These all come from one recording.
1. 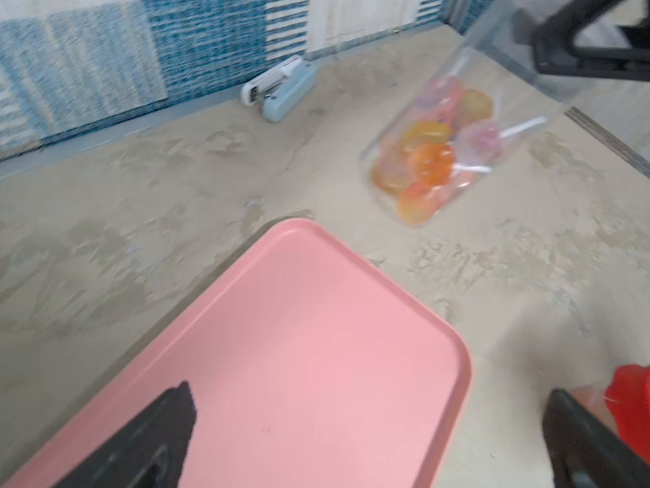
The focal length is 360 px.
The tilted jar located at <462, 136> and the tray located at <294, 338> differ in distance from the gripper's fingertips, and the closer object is the tilted jar.
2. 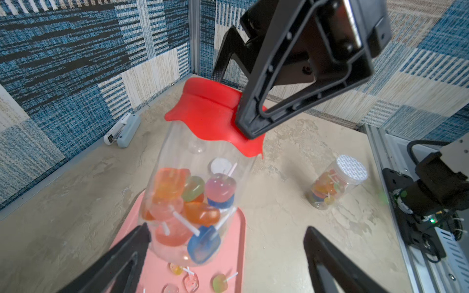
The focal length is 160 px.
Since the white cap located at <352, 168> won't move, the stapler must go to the right in the image to meet it.
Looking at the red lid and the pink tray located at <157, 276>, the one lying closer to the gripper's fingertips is the red lid.
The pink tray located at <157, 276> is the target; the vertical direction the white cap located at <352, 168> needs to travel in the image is down.
